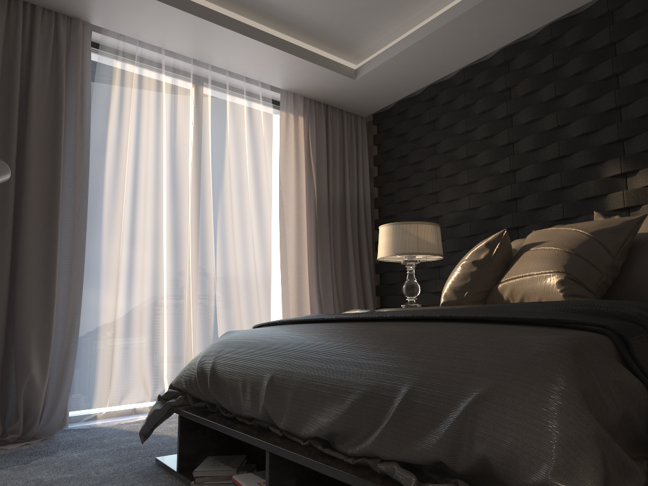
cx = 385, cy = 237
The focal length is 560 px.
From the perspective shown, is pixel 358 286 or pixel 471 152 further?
pixel 358 286

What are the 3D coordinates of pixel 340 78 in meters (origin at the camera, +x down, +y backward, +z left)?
(-1.27, -4.44, 0.35)

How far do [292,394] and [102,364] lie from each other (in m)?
2.35

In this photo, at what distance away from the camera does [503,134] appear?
391 cm

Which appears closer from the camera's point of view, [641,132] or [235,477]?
[235,477]

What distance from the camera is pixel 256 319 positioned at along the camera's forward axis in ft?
13.8

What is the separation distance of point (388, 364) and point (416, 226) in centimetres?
243

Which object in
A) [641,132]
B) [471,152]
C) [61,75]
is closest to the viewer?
[641,132]

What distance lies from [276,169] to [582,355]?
149 inches

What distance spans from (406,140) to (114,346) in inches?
109

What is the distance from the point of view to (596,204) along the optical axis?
3.32 metres

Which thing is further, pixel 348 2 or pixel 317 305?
pixel 317 305

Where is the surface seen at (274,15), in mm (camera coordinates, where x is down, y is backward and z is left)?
(-1528, -3833, 758)

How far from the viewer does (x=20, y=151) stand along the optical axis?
3.22m

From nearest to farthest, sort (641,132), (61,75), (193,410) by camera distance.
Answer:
(193,410), (641,132), (61,75)

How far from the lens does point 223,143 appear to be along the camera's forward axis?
13.7 feet

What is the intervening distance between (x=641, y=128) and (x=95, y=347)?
136 inches

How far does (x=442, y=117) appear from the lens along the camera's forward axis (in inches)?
175

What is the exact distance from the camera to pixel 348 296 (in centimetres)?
481

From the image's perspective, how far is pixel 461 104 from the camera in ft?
14.0

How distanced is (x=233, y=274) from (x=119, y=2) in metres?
1.91

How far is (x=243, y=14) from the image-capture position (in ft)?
12.5

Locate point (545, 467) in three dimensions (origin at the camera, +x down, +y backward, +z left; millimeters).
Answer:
(364, -882, -253)
